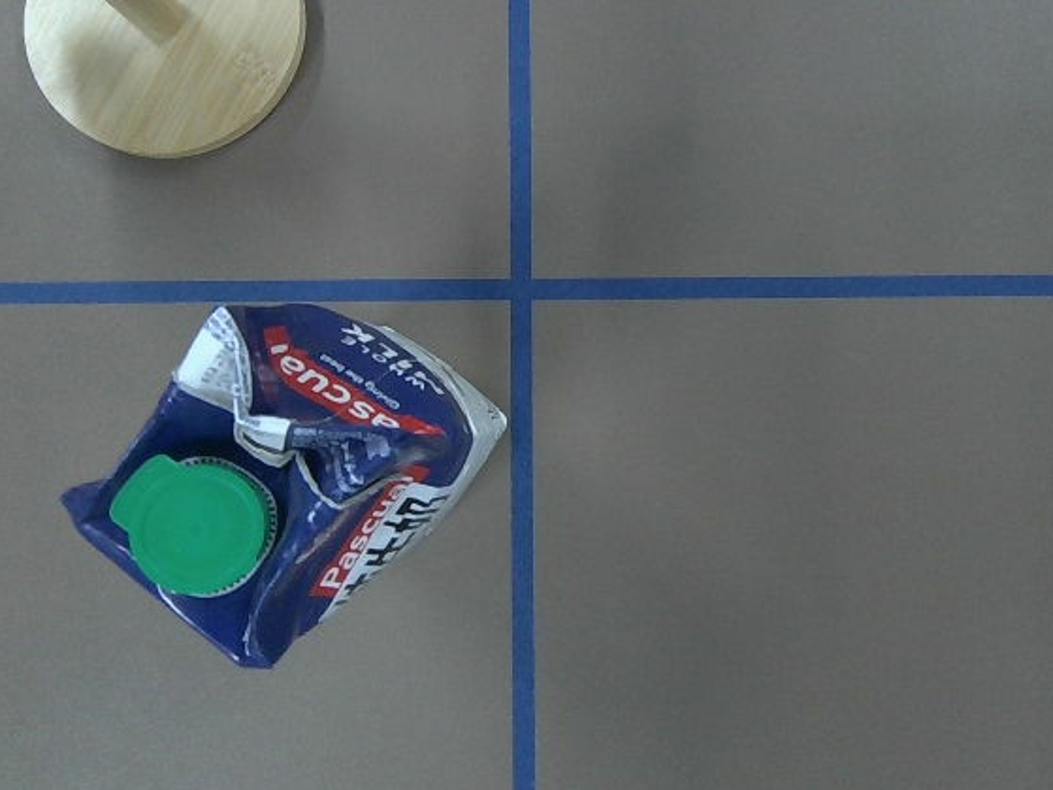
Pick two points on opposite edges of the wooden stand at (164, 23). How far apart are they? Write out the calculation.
Actual span: about 12.9 cm
Edge pixels: (25, 23), (304, 23)
Span in the image = 304 - 25 = 279 px
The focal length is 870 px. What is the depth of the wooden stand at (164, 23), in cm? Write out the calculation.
Distance = focal length * actual span / span in the image = 870 * 12.9 / 279 = 40.2 cm
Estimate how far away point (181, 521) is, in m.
0.209
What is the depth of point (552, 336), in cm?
40.9
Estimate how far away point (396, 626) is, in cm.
40.3
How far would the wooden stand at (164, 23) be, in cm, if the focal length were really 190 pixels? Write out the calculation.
Distance = focal length * actual span / span in the image = 190 * 12.9 / 279 = 8.8 cm
